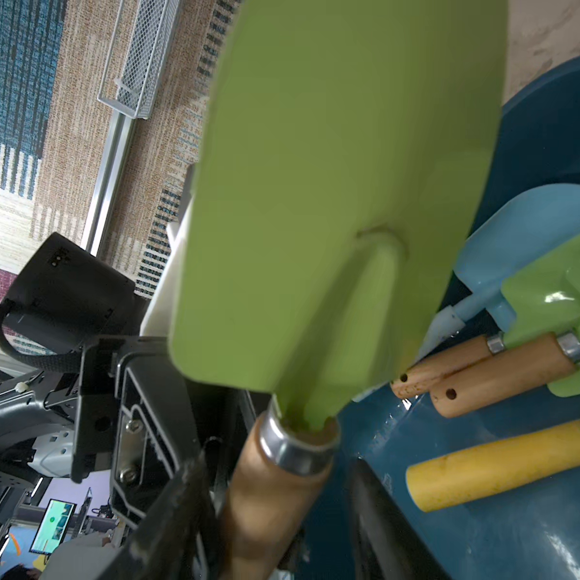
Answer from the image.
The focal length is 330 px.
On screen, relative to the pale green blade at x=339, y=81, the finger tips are lower.
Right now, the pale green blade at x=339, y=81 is 9 centimeters from the gripper tips.
